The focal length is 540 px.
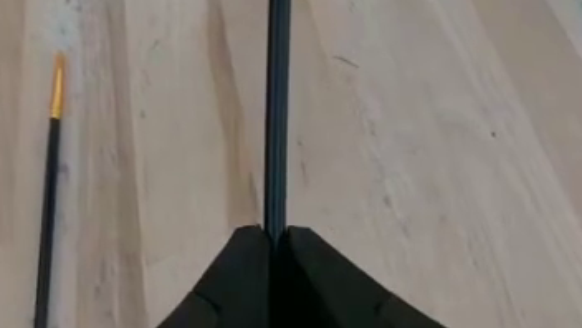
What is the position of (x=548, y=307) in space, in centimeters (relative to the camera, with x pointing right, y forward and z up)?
(9.9, 22.5, -5.6)

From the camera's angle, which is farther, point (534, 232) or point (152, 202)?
point (534, 232)

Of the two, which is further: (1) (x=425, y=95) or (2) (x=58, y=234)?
(1) (x=425, y=95)

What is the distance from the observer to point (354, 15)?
0.926 ft

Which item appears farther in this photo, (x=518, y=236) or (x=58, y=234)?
(x=518, y=236)

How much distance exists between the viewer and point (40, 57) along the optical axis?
22.5cm

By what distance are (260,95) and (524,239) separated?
0.127 metres

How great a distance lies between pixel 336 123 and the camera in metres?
0.245

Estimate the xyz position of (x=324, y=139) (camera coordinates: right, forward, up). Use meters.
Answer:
(0.014, 0.239, 0.011)

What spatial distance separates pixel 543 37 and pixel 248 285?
28.1cm

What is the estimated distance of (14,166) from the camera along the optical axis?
0.198 meters

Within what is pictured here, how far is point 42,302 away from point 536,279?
7.52 inches

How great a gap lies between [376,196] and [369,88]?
0.185 ft

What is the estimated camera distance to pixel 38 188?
19.7cm

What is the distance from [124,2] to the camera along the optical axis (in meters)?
0.251

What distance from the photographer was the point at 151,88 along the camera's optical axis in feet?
0.756

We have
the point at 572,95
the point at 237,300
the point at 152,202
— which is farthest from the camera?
the point at 572,95

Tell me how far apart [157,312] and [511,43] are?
0.227 meters

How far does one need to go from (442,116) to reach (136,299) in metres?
0.161

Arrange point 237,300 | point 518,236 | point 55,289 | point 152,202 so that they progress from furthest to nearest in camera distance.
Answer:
point 518,236 → point 152,202 → point 55,289 → point 237,300

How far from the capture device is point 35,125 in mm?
209

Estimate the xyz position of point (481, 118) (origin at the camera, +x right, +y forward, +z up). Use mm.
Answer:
(88, 267, 22)

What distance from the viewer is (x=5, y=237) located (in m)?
0.184
